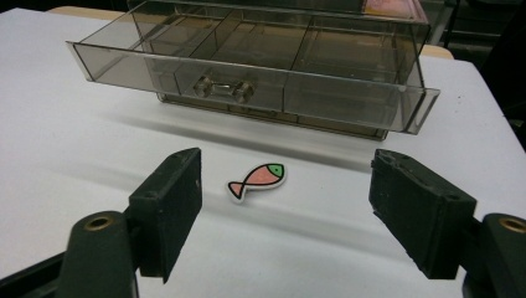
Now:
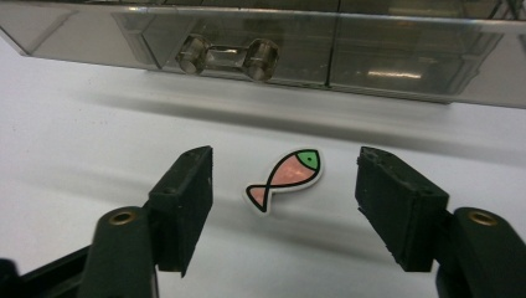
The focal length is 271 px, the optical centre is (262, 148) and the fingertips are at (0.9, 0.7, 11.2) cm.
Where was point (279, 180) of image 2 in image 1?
[253, 181]
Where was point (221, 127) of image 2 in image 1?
[214, 145]
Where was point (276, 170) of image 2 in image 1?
[250, 174]
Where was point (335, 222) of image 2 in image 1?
[292, 212]
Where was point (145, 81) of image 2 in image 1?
[160, 109]
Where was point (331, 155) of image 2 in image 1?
[293, 169]
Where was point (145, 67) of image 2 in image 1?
[168, 95]
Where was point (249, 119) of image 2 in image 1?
[236, 142]
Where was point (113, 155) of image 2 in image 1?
[130, 159]
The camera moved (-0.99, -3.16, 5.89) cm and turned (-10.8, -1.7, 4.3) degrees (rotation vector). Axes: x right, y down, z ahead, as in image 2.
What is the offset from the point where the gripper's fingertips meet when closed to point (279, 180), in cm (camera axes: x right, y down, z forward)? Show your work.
Same point in image 1: (253, 181)
Lens distortion: small
Without the rotation = (253, 181) rotated by (10.8, 1.7, -4.3) degrees = (262, 130)
Parallax in y = 130 − 180 = -50 px
Pixels from centre = 130 − 148 = -18 px
Depth = (focal length × move down − pixels from centre × move ahead) / parallax = (271 × (-3.16) − (-18) × 5.89) / (-50) = (-856.36 − (-106.02)) / (-50) = -750.34 / (-50) = 15.0 cm
Right of the camera = (x − centre x) × depth / focal length = (279 − 262) × 15.0 / 271 = 0.9 cm
Down from the camera = (y − centre y) × depth / focal length = (180 − 148) × 15.0 / 271 = 1.8 cm
From the fingertips = (right, down, depth) − fingertips = (0.9, 1.8, 15.0) − (0.9, 0.7, 11.2) = (0.0, 1.1, 3.8) cm
Would closing now pinch that exact spot? no
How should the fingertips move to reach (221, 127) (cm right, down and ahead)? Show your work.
Same point in image 1: (214, 145)
Lens distortion: small
Without the rotation = (214, 145) rotated by (10.8, 1.7, -4.3) degrees = (219, 97)
Parallax in y = 97 − 127 = -30 px
Pixels from centre = 97 − 148 = -51 px
Depth = (focal length × move down − pixels from centre × move ahead) / parallax = (271 × (-3.16) − (-51) × 5.89) / (-30) = (-856.36 − (-300.39)) / (-30) = -555.97 / (-30) = 18.5 cm
Right of the camera = (x − centre x) × depth / focal length = (221 − 262) × 18.5 / 271 = -2.8 cm
Down from the camera = (y − centre y) × depth / focal length = (127 − 148) × 18.5 / 271 = -1.4 cm
From the fingertips = (right, down, depth) − fingertips = (-2.8, -1.4, 18.5) − (0.9, 0.7, 11.2) = (-3.7, -2.1, 7.3) cm
Would closing now pinch that exact spot? no
